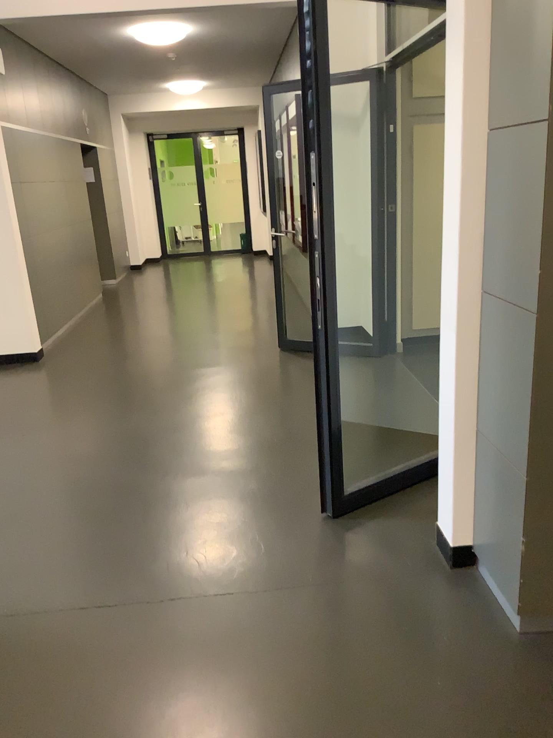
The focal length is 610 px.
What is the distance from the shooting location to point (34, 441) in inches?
154

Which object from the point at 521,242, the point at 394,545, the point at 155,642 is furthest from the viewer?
the point at 394,545

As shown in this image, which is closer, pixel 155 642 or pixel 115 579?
pixel 155 642

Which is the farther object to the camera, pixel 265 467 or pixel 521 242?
pixel 265 467

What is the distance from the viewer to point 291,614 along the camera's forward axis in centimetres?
220

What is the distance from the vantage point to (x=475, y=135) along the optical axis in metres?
1.91

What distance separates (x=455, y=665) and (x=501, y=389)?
2.90 feet

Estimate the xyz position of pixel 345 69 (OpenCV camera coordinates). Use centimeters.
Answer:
(36, -149, 312)

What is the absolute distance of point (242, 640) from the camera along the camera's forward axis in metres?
2.09

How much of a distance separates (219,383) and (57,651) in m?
2.83

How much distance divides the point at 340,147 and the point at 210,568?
3.33 m

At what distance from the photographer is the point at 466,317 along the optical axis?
6.82 feet

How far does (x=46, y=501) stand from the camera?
3.13 meters

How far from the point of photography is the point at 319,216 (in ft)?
7.87

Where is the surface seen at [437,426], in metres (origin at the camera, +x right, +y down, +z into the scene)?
(0.61, 0.25, 2.31)

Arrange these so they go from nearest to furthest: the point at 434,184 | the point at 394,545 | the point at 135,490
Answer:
the point at 394,545, the point at 434,184, the point at 135,490

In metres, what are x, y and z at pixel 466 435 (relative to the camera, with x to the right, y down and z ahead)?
(0.69, 0.27, 2.21)

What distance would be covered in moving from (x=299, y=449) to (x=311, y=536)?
935 millimetres

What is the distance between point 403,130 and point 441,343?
1333 millimetres

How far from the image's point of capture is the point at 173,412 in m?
4.24

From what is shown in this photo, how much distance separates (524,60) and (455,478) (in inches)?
55.5

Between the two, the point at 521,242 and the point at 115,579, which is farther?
the point at 115,579

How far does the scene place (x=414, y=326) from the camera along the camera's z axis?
10.6ft
